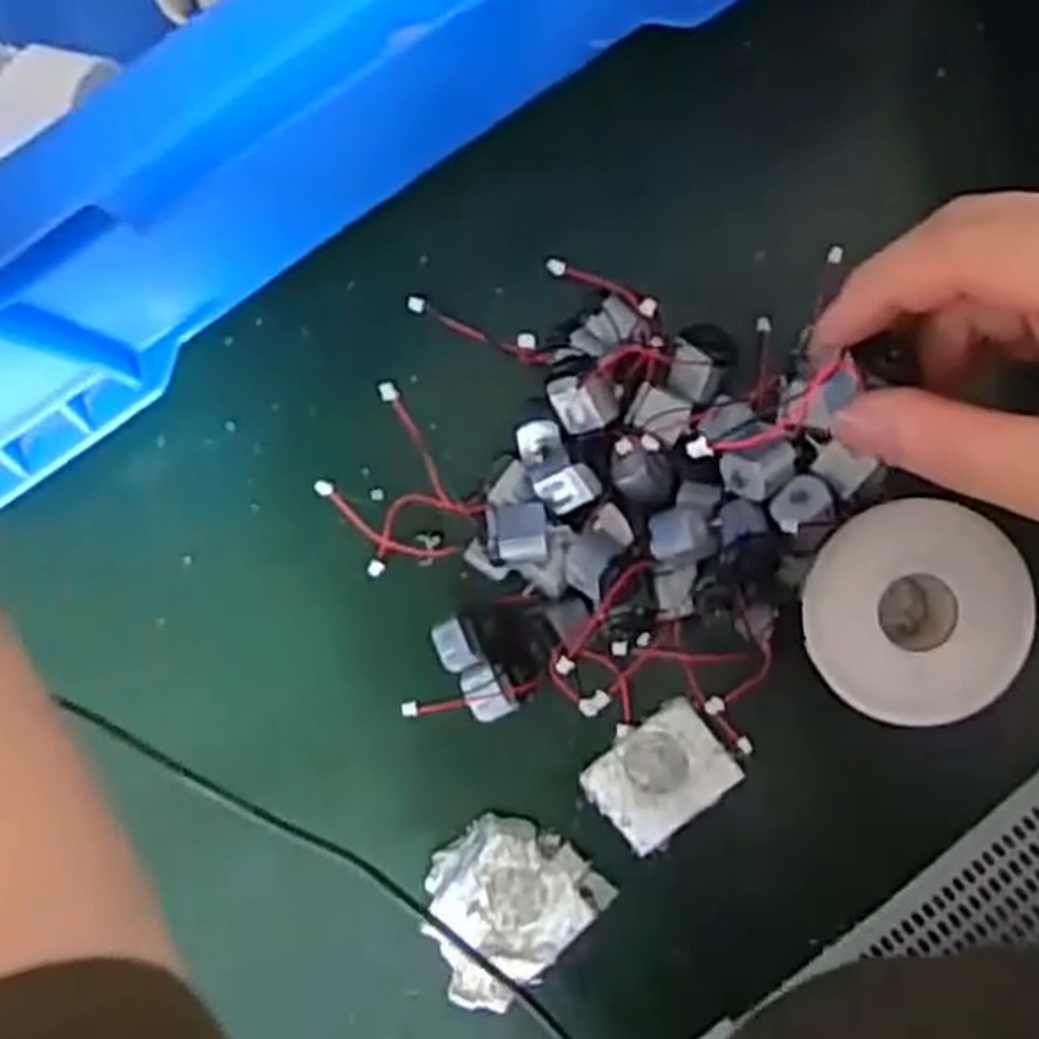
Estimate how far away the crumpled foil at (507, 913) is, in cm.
40.4
